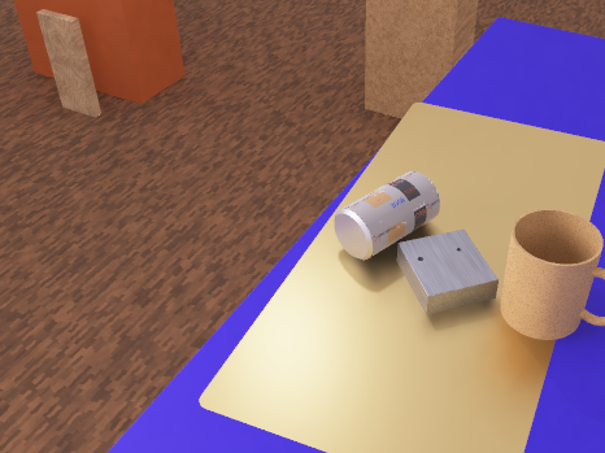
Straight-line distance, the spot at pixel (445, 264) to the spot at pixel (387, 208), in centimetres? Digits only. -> 9.4
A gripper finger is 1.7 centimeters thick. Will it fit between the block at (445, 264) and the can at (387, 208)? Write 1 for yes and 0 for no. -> 0
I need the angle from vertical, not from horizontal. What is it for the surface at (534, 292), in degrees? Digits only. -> 1
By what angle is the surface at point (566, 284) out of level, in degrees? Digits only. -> 89
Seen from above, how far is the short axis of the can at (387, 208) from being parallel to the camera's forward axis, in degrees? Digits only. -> 40
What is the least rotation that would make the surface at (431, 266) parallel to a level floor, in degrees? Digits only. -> 0
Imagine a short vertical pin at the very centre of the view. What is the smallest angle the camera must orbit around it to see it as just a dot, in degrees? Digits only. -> 51
